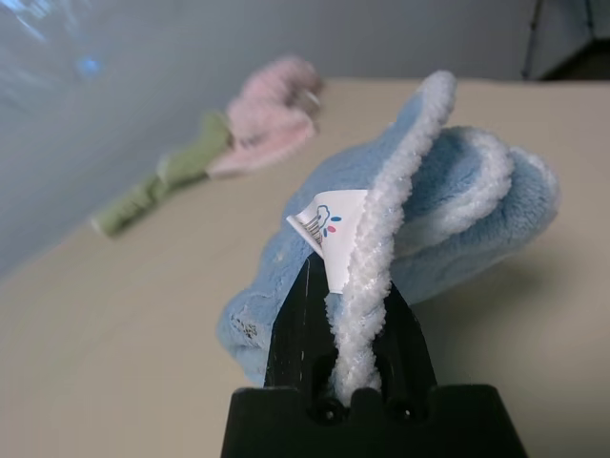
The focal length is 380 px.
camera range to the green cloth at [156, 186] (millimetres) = 643
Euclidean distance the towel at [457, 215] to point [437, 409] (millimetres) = 62
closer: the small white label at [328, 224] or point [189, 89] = small white label at [328, 224]
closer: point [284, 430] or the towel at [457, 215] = point [284, 430]
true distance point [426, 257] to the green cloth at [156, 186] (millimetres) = 598
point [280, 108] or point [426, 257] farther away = point [280, 108]
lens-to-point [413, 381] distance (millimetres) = 73
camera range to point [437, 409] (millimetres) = 63
